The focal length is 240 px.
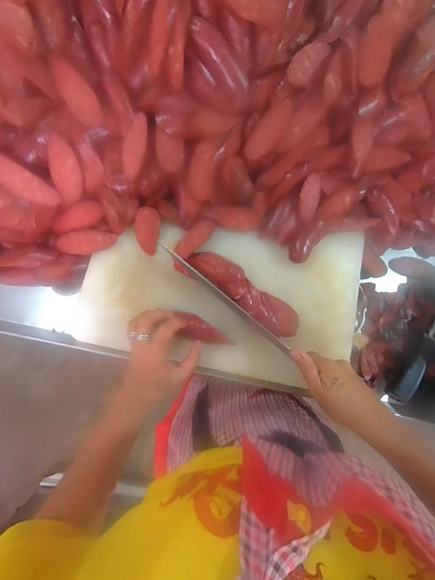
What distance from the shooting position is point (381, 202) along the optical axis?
15.06 inches

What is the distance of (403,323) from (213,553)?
1.383 ft

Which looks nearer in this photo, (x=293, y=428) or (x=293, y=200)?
(x=293, y=428)

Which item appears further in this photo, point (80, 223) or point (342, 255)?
point (342, 255)

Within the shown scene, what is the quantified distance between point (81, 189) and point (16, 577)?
39.3cm

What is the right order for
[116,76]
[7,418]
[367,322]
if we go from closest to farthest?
[116,76]
[367,322]
[7,418]

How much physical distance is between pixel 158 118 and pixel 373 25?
29.5 cm

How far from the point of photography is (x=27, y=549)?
0.199 meters

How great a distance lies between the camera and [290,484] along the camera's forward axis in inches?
8.56

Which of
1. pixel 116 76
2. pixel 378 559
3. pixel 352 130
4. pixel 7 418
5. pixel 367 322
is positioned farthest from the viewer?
pixel 7 418

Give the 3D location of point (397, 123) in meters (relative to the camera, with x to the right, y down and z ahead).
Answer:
(0.263, -0.242, 0.345)

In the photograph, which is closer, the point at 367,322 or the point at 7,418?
the point at 367,322

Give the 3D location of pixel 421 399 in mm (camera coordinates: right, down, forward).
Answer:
(362, 195, 421)

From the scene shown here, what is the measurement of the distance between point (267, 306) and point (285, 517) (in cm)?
22.9

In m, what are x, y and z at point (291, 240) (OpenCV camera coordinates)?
(0.120, -0.080, 0.384)

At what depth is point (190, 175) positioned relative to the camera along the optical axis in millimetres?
349

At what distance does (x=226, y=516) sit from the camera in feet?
0.574

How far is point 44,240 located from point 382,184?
53.6 cm

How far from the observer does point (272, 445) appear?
265 mm

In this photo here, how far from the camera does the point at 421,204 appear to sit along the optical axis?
1.240 feet

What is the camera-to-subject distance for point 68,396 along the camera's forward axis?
112.0cm

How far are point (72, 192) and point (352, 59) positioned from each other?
408 mm

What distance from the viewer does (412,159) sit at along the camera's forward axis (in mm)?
352
